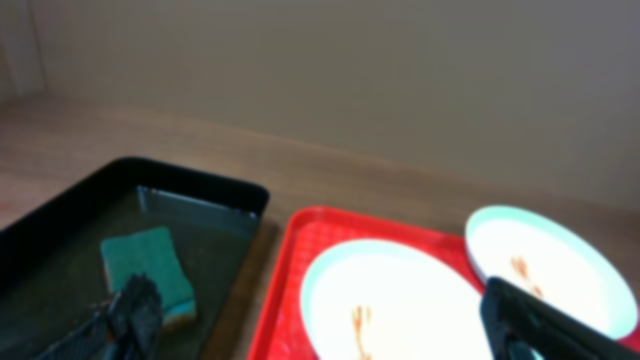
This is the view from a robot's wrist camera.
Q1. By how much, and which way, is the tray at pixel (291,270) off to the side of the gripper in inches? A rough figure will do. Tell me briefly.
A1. Roughly 1 inch to the left for the tray at pixel (291,270).

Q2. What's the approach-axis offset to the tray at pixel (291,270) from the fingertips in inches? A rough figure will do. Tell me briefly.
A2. Approx. 7 inches.

